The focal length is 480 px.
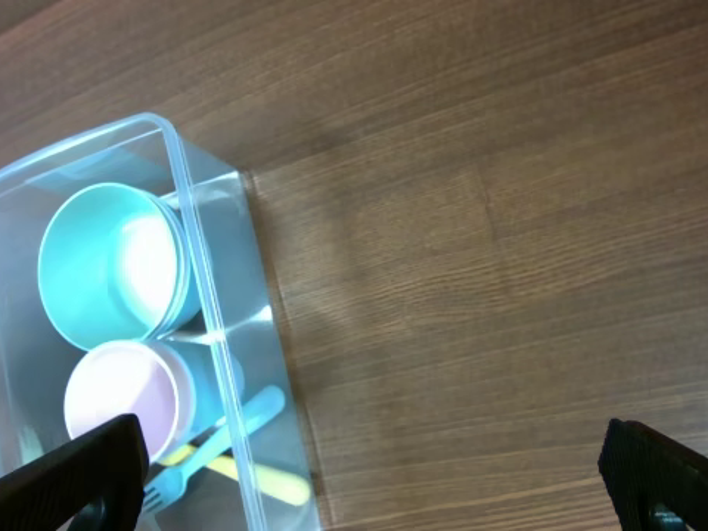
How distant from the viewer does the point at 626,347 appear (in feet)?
0.965

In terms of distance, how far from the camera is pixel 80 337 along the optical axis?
0.350 metres

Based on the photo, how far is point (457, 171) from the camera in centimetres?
33.4

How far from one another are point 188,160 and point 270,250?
101mm

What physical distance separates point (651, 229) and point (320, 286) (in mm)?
229

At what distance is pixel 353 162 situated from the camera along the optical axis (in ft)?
1.180

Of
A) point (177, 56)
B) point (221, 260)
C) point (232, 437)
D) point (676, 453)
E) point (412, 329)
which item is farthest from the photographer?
point (177, 56)

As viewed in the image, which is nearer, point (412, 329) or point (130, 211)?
point (412, 329)

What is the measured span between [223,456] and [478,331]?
0.217m

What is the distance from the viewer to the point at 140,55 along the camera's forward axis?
1.399ft

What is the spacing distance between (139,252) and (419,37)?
27.2cm

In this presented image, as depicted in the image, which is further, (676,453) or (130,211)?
(130,211)

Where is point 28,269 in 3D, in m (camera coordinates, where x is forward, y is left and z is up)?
(0.372, 0.242, -0.003)

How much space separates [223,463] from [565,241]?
300mm

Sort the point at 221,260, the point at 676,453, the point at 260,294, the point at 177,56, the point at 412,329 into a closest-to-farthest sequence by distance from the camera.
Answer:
the point at 676,453 → the point at 221,260 → the point at 412,329 → the point at 260,294 → the point at 177,56

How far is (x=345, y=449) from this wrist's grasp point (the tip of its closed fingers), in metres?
0.275

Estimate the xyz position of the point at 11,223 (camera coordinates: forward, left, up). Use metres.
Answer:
(0.366, 0.251, 0.031)

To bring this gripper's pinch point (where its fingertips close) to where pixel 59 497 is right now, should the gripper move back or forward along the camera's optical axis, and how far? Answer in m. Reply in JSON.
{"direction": "back", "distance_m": 0.022}

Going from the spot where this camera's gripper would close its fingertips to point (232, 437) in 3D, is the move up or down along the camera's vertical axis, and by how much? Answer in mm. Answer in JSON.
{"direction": "down", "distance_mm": 61}

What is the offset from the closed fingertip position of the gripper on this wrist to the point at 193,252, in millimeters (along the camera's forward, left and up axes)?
(191, 99, 42)

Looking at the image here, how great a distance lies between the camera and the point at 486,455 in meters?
0.319

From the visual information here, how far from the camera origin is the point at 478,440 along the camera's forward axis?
32.1cm

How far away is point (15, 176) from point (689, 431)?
1.540ft

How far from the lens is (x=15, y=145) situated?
0.467 m

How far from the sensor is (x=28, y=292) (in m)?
0.367

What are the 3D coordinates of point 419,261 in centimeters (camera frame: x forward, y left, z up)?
(34.0, -4.7, 0.3)

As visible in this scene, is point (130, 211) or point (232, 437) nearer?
point (232, 437)
